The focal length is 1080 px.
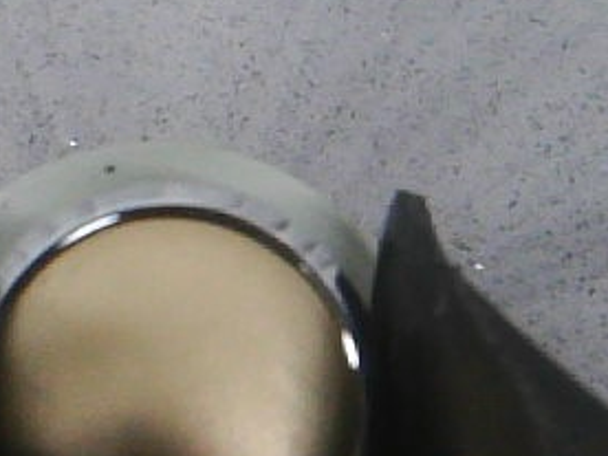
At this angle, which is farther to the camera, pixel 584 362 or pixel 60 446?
pixel 584 362

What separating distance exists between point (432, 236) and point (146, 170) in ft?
0.105

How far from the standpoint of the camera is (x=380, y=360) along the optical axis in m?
0.118

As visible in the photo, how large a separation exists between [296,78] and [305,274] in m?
0.260

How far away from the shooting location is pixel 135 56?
14.35 inches

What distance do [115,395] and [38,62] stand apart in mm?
270

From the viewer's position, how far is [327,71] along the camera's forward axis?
37.1cm

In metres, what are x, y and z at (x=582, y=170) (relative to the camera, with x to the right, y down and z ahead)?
(0.092, -0.020, 0.373)

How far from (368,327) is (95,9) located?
0.895 ft

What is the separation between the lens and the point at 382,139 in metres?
0.367

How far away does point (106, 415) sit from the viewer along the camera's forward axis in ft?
0.357

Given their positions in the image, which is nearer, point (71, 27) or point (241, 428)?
point (241, 428)

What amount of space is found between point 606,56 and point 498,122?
4.6cm

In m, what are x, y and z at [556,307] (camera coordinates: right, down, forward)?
(0.079, 0.024, 0.361)

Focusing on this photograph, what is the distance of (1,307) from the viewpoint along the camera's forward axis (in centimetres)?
11.0

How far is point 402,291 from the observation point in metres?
0.114

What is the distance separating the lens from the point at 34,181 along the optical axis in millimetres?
121

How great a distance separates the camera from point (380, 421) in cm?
11.7

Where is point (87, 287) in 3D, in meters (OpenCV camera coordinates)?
(-0.022, 0.006, 0.111)

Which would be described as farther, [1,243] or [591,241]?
[591,241]
